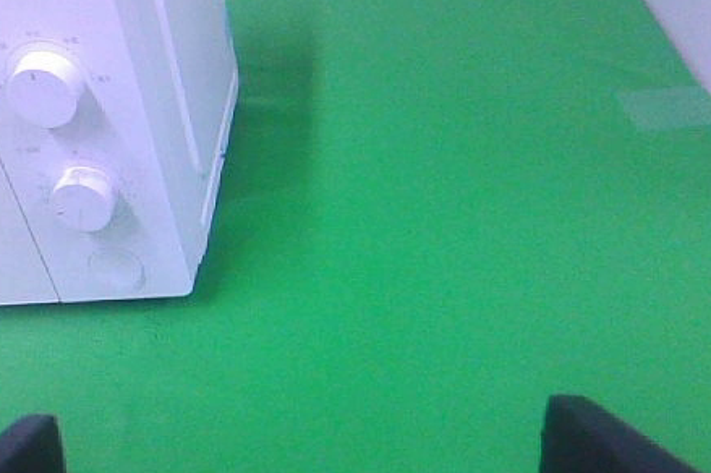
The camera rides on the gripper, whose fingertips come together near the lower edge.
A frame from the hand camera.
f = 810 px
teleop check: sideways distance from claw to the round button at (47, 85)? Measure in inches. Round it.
5in left
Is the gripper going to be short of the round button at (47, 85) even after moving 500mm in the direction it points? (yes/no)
no
